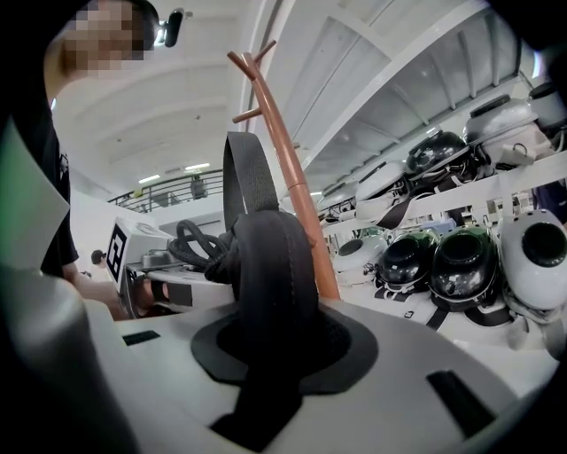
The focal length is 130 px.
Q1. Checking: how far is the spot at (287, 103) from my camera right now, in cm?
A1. 122.8 cm.

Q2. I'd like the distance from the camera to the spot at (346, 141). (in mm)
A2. 617 mm.

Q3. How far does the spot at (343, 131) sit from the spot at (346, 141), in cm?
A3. 11.6 cm.

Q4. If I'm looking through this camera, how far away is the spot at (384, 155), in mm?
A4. 836 mm.

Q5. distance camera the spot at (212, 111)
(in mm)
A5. 3243 mm.

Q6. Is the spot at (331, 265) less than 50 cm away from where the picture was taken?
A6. Yes.

